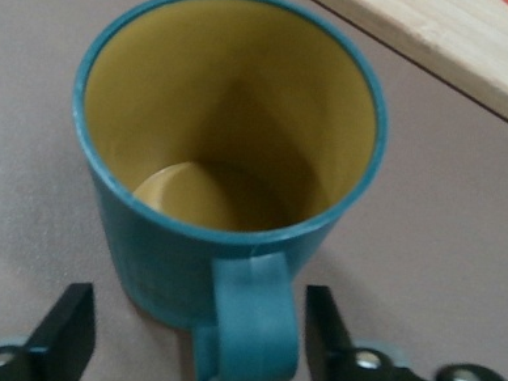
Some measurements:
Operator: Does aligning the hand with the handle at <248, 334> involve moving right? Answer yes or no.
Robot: Yes.
